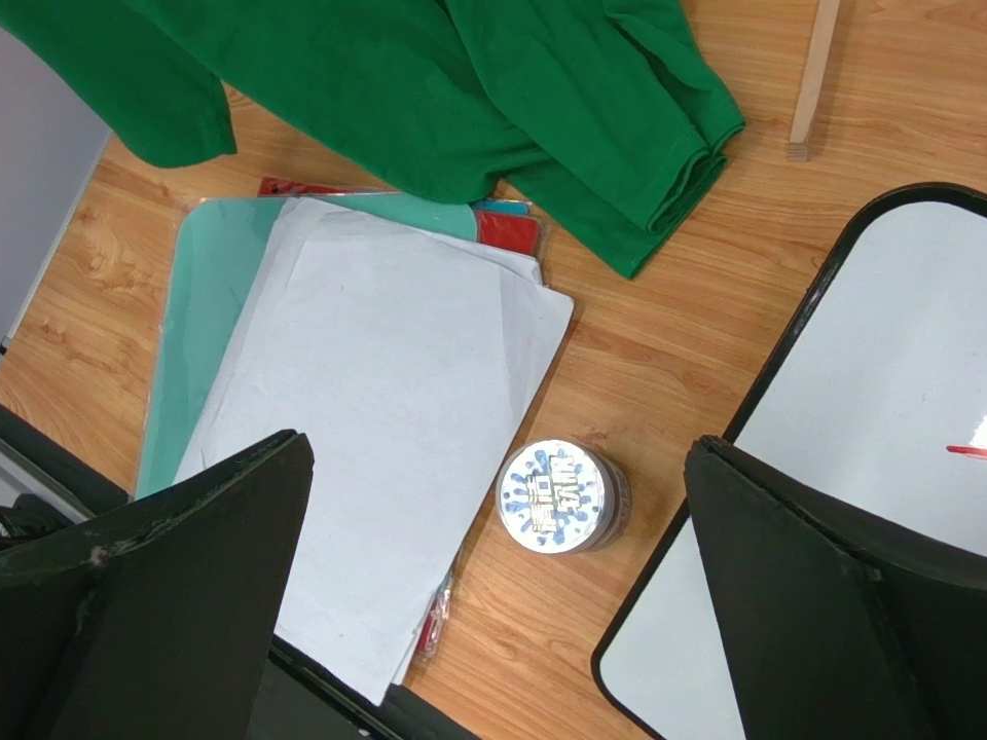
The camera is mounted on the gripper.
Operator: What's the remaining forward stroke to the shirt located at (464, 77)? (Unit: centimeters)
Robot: The gripper's remaining advance to be level with the shirt located at (464, 77) is 37 cm.
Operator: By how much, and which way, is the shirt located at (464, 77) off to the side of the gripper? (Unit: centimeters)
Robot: Taken left-right from the claw, the shirt located at (464, 77) is located 2 cm left.
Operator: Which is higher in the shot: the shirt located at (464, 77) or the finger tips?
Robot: In the shot, the shirt located at (464, 77) appears higher than the finger tips.
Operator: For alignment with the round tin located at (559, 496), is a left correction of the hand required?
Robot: no
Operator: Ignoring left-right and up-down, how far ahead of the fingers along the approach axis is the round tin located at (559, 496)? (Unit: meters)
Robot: The fingertips would draw level with the round tin located at (559, 496) after a forward move of 0.09 m.
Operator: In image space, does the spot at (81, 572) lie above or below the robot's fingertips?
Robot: The spot at (81, 572) appears below the robot's fingertips in the photo.
